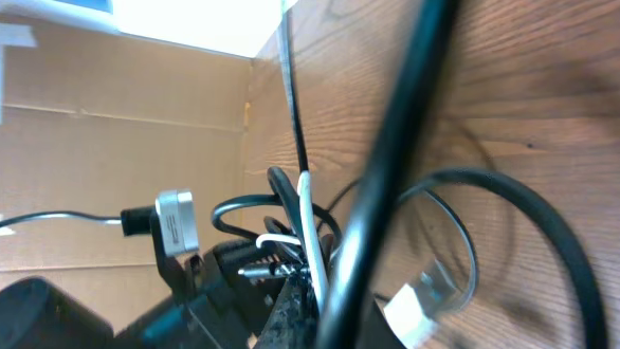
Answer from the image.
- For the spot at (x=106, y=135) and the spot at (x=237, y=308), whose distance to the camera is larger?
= spot at (x=106, y=135)
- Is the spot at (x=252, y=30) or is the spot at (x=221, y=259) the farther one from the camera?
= spot at (x=252, y=30)
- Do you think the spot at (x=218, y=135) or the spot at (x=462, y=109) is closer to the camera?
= spot at (x=462, y=109)
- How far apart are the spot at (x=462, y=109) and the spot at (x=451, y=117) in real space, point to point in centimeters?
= 1.4
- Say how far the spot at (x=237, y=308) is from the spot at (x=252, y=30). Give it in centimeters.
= 75.8
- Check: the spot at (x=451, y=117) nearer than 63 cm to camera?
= Yes
